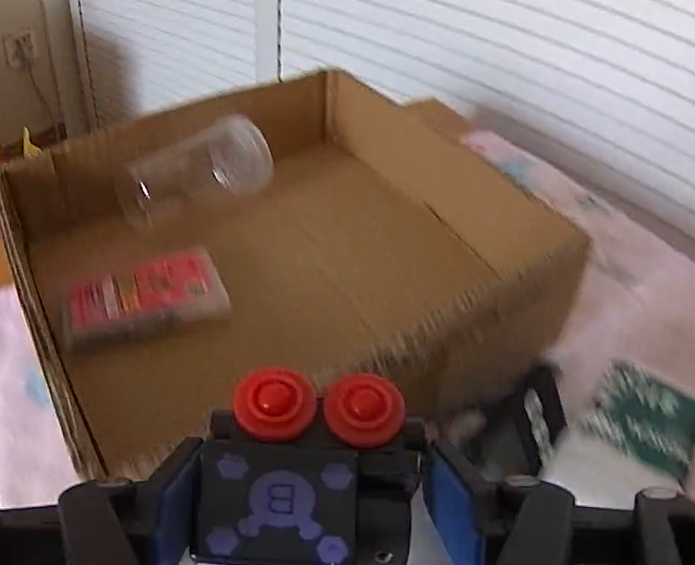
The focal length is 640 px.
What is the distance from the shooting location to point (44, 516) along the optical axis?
0.088m

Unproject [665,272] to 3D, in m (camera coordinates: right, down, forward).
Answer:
(0.218, -0.008, 0.397)

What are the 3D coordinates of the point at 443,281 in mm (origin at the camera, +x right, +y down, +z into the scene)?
(55, -1, 359)

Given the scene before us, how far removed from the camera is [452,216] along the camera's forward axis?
38.9cm

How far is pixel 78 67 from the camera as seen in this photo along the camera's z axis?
1.404 meters

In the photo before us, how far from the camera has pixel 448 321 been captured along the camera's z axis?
252mm

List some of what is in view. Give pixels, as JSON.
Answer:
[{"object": "cardboard box", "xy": [498, 275]}]

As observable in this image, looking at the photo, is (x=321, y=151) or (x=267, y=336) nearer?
(x=267, y=336)

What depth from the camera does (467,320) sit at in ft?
0.859

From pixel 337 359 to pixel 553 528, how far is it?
0.232m

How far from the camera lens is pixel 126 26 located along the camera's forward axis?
1.172 m

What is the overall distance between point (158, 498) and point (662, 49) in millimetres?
543

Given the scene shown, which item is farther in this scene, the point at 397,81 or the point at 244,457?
the point at 397,81

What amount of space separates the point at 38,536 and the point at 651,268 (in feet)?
1.339

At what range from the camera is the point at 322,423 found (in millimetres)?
141

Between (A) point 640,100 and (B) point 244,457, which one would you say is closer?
(B) point 244,457

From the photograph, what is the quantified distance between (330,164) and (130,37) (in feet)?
3.084

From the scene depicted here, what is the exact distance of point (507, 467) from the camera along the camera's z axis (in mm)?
265
